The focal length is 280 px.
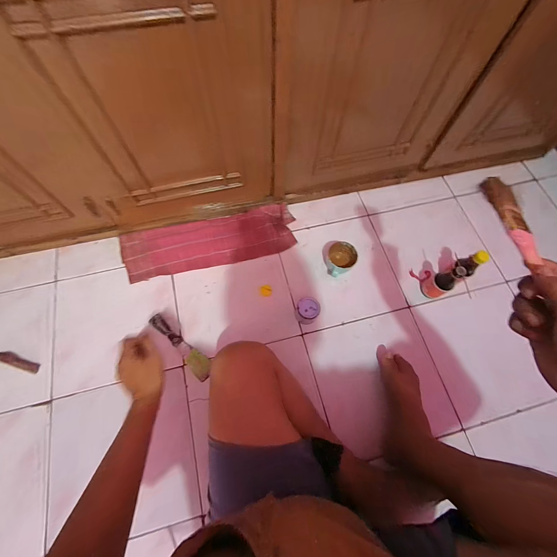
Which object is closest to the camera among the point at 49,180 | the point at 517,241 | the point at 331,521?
the point at 517,241

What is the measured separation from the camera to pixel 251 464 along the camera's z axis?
50.6 centimetres

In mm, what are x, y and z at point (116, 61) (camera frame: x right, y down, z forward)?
(-256, -344, 438)

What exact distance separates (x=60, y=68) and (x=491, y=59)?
2.761 feet

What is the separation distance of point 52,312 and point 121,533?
0.58 metres

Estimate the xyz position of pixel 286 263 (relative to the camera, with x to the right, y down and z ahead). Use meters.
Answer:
(0.022, -0.043, 0.785)

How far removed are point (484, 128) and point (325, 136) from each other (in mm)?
504

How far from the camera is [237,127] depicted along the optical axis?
588 millimetres

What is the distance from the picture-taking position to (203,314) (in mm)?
741

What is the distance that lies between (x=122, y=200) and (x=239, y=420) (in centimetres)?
64.7

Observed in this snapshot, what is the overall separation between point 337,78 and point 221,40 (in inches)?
9.14

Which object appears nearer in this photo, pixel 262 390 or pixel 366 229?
pixel 262 390

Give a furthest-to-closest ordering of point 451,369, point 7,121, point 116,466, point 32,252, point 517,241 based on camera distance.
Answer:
1. point 32,252
2. point 451,369
3. point 7,121
4. point 116,466
5. point 517,241

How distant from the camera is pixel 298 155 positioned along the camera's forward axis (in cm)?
70.0

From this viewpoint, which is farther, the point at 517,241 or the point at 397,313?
the point at 397,313

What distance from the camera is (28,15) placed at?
0.36 meters

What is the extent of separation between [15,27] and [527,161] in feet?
4.68

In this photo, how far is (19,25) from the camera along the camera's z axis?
0.36 m

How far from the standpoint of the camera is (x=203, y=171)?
73.4 cm

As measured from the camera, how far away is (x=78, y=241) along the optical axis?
812 millimetres

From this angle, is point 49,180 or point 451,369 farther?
point 451,369

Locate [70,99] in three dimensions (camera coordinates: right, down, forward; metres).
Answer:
(-0.345, -0.297, 0.459)

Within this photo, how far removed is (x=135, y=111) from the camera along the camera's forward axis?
52.1 centimetres
